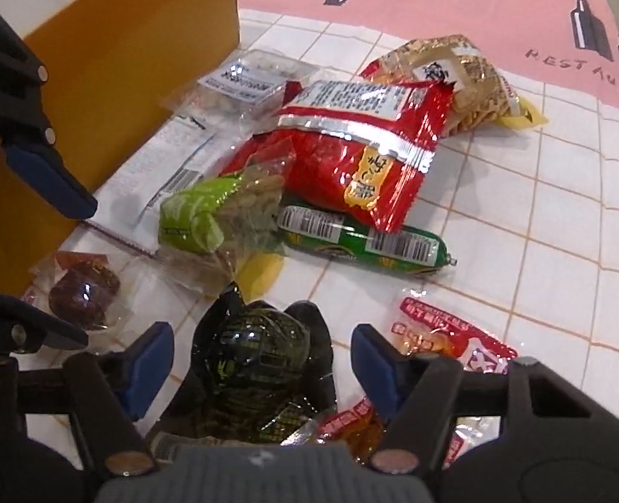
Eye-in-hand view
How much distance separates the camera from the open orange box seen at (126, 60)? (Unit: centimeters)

23.0 cm

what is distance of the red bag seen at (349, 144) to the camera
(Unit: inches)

8.1 in

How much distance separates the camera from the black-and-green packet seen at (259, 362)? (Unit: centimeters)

16.6 cm

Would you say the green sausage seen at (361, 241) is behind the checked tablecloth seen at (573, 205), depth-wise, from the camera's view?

No

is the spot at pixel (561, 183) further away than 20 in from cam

No

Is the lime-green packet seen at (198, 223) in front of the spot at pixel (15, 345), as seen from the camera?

No

